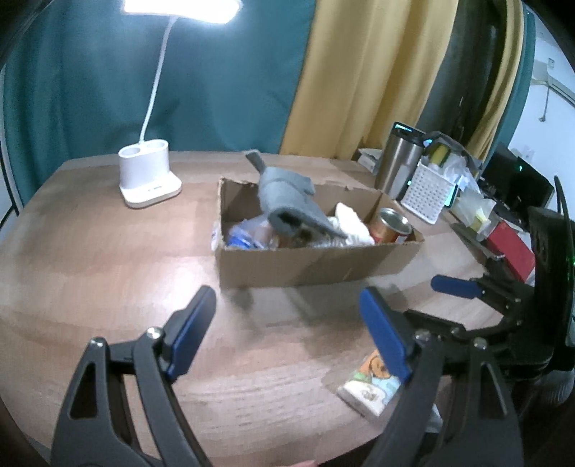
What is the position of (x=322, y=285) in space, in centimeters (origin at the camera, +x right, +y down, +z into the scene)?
(4.2, 6.2, 25.4)

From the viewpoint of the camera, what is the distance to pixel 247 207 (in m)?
0.289

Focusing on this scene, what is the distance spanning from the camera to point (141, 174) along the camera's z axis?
29.0 centimetres

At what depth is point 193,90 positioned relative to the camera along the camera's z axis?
1.205 ft

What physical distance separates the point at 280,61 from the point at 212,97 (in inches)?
6.70

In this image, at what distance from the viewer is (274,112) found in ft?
1.542

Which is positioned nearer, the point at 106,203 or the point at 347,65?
the point at 106,203

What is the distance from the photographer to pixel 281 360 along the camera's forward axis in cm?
17.6

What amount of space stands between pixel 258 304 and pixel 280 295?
0.089ft

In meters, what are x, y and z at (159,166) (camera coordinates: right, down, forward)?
(-0.214, -0.111, 0.311)

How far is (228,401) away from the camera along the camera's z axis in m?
0.135

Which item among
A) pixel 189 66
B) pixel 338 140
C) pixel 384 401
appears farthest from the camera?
pixel 338 140

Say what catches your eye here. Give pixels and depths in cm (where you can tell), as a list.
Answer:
- small snack packet (372, 386): 14.5 cm
- tin can (394, 225): 26.6 cm
- steel tumbler (399, 162): 42.3 cm
- cardboard box (316, 264): 21.7 cm
- blue-and-clear packet (244, 235)
- white perforated basket (429, 192): 40.8 cm

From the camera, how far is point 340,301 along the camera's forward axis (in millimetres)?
240

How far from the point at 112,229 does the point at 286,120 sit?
0.448 m

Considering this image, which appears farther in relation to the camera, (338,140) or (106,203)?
(338,140)

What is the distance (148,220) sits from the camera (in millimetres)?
268

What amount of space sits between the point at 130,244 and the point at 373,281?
12.64 inches
